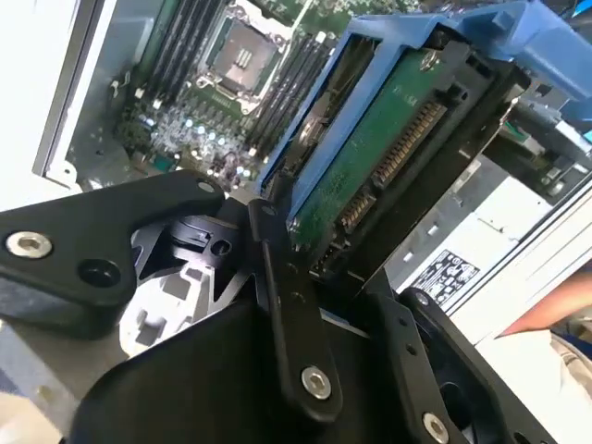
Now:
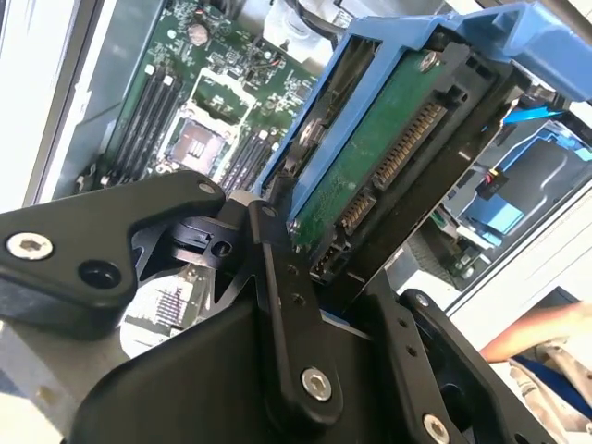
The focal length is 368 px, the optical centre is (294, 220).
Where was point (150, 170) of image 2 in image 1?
[189, 84]
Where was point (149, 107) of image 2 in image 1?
[192, 5]
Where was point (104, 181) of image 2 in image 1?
[138, 94]
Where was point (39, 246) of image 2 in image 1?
on the gripper
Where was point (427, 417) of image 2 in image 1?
on the gripper
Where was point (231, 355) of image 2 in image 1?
on the gripper
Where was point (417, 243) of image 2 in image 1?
[494, 156]
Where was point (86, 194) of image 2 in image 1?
on the gripper
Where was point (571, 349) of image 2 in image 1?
out of view
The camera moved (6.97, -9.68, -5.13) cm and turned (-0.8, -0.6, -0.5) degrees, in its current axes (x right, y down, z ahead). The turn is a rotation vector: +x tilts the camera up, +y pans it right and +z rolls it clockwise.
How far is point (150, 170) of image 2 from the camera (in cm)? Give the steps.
Same point in image 1: (189, 84)
Lens distortion: small
Without the rotation = (189, 84) rotated by (0.8, 0.6, 0.5) degrees = (194, 78)
Parallax in y = 78 - 170 = -92 px
Pixels from centre = 78 - 220 = -142 px
Depth = (focal length * move down - pixels from centre * move ahead) / parallax = (368 * (-9.68) - (-142) * (-5.13)) / (-92) = (-3562.24 - 728.46) / (-92) = -4290.7 / (-92) = 46.6 cm
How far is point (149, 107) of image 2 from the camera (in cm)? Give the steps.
Same point in image 1: (192, 5)
Lens distortion: small
Without the rotation = (192, 5) rotated by (0.8, 0.6, 0.5) degrees = (197, -2)
Parallax in y = -2 - 107 = -109 px
Pixels from centre = -2 - 220 = -222 px
Depth = (focal length * move down - pixels from centre * move ahead) / parallax = (368 * (-9.68) - (-222) * (-5.13)) / (-109) = (-3562.24 - 1138.86) / (-109) = -4701.1 / (-109) = 43.1 cm
